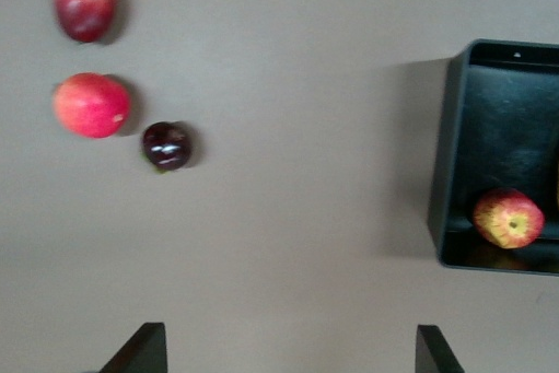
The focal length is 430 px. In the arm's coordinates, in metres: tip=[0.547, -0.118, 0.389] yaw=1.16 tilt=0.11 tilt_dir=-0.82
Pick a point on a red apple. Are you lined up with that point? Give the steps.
Red apple: pixel (91, 104)
Going straight down, the gripper lands at: (323, 175)
Error right in the picture ≈ -0.261 m
Error up in the picture ≈ 0.097 m
Picture right, in the arm's axes = (cos(yaw), sin(yaw)) = (cos(1.16), sin(1.16)) = (0.399, 0.917)
Picture up, in the arm's axes = (-sin(yaw), cos(yaw)) = (-0.917, 0.399)
Move = error right · picture right + error up · picture up = -0.261 · (0.399, 0.917) + 0.097 · (-0.917, 0.399) = (-0.193, -0.201) m
New position = tip + move = (0.547, -0.118) + (-0.193, -0.201) = (0.354, -0.319) m
Distance to move = √((-0.193)² + (-0.201)²) = 0.279 m
Lined up (within 0.02 m)? 0.279 ≥ 0.02, so no
